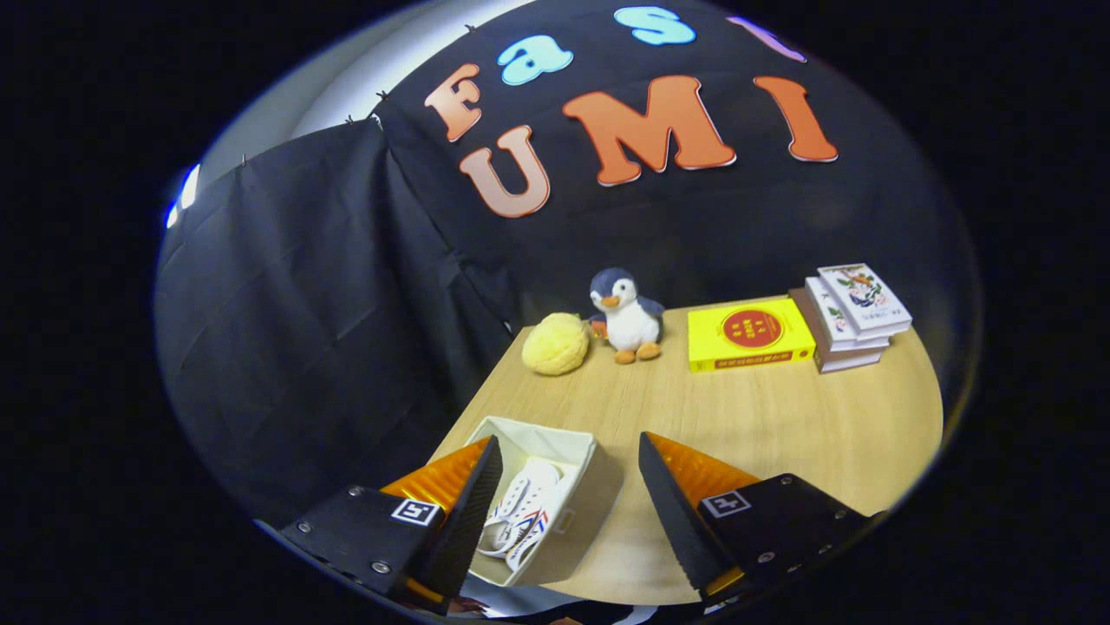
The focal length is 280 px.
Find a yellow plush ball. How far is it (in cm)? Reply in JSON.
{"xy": [557, 344], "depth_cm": 63.1}
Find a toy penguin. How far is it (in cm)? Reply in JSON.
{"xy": [630, 311], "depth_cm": 58.5}
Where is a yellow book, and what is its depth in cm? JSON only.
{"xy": [746, 335], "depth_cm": 47.8}
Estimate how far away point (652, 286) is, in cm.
80.7
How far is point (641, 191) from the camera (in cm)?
62.7
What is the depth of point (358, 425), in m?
0.72
